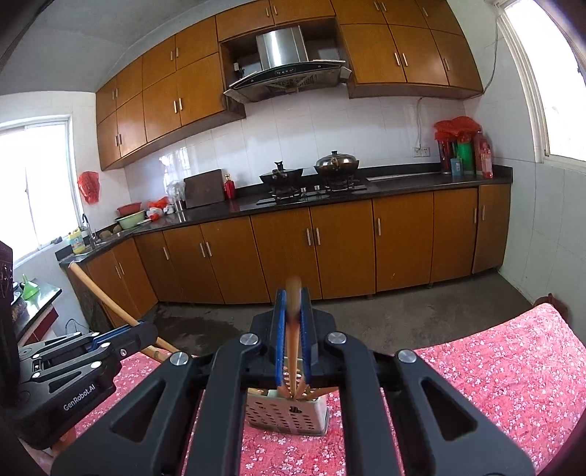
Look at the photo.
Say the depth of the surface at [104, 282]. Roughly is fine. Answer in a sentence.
The depth is 4 feet.

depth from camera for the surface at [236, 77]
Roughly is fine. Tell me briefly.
Approximately 5 feet.

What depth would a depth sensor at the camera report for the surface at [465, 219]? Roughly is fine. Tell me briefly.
Looks like 4 feet.

